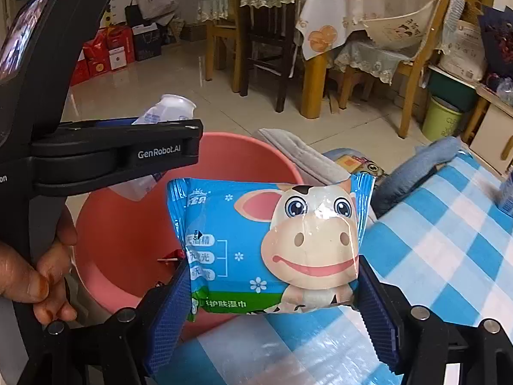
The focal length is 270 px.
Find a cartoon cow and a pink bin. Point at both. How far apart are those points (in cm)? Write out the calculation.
Cartoon cow: at (309, 247), depth ≈ 10.3 cm
Pink bin: at (125, 235), depth ≈ 26.1 cm
Offset across the image ≈ 18.5 cm
Depth offset = 26.1 − 10.3 = 15.8 cm
Straight-line distance = √(offset across the image² + depth offset²) = √(18.5² + 15.8²) = 24.3 cm
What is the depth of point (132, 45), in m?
2.17
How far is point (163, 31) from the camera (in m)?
2.50
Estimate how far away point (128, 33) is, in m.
2.06
